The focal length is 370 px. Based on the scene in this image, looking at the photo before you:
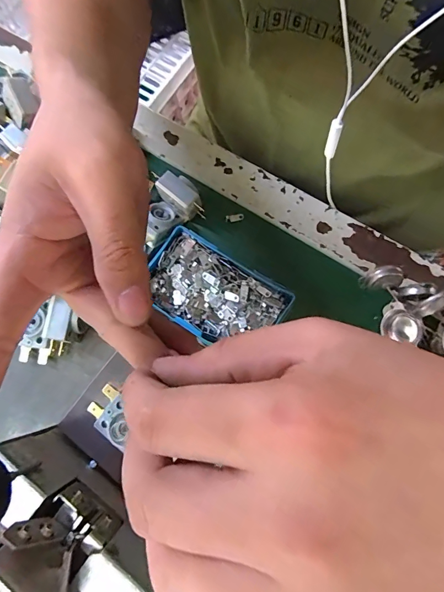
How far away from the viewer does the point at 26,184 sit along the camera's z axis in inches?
5.40

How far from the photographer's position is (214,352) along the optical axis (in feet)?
0.450

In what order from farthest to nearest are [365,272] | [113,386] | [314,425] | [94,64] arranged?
1. [365,272]
2. [113,386]
3. [94,64]
4. [314,425]

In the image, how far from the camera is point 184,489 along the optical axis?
10.2 cm

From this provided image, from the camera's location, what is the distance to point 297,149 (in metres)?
0.328

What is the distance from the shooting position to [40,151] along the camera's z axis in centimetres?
14.2

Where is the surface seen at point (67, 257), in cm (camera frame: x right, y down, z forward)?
(-6.5, -1.6, 15.3)

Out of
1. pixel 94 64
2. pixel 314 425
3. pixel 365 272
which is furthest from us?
pixel 365 272

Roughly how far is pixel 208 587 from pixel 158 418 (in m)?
0.045

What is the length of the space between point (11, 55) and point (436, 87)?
405 mm

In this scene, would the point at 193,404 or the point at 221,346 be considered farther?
the point at 221,346

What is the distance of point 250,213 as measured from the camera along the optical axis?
0.330 metres

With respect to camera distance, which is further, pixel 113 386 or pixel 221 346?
pixel 113 386

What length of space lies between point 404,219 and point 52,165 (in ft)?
1.031

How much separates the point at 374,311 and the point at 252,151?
7.59 inches

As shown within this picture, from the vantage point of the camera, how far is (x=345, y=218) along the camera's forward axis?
0.324 metres

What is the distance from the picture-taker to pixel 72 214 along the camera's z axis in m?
0.145

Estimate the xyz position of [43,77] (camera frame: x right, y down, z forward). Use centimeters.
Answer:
(-8.5, -10.4, 17.2)

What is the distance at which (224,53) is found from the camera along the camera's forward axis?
334mm

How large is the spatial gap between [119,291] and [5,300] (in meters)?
0.041

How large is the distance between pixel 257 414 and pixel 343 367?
1.27 inches

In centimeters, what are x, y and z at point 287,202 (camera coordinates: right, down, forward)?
(5.8, -8.4, 33.0)

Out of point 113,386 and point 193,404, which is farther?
point 113,386
